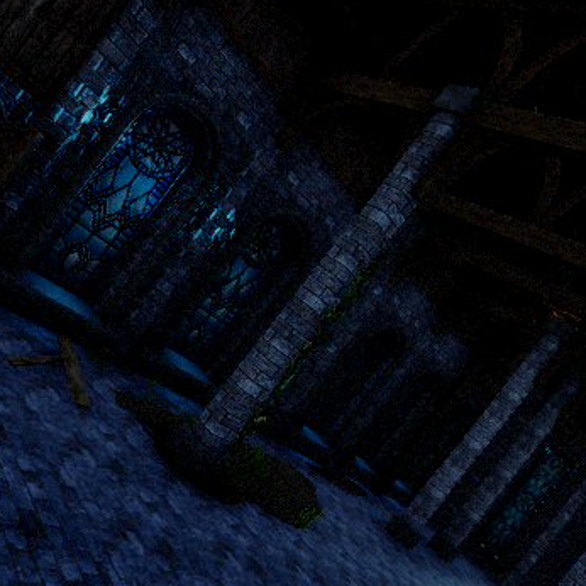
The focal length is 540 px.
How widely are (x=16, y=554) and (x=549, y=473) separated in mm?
20062

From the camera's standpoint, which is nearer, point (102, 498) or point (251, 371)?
point (102, 498)

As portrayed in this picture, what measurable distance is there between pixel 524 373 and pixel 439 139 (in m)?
7.85

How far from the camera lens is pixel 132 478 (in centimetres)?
661

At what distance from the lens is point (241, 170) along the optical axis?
11071 millimetres

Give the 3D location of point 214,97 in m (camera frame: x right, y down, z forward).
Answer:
(-1.30, -3.27, 10.31)

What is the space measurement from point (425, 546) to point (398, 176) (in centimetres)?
1190

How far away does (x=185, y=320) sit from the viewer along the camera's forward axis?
1125cm

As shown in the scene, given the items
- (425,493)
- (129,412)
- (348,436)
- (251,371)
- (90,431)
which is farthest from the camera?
(348,436)

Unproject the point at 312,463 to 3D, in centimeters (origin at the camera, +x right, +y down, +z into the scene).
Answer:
(58, 499, 1523)

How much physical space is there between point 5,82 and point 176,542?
272 inches

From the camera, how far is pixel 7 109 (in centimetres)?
884

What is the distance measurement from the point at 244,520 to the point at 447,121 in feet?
21.7

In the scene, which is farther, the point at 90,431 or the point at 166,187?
the point at 166,187

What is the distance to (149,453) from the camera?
7.76 meters

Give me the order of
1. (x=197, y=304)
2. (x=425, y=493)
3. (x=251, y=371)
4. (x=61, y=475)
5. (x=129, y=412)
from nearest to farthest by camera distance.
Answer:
(x=61, y=475) < (x=251, y=371) < (x=129, y=412) < (x=197, y=304) < (x=425, y=493)

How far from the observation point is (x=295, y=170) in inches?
462

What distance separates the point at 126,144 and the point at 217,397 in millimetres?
4786

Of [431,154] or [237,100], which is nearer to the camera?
[431,154]

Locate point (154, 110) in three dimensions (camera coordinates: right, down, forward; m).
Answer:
(-2.30, -3.00, 10.26)

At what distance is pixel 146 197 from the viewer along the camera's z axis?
10.7 meters

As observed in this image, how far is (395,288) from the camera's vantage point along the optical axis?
14.8 meters

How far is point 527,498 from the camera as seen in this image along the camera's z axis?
19.3 metres
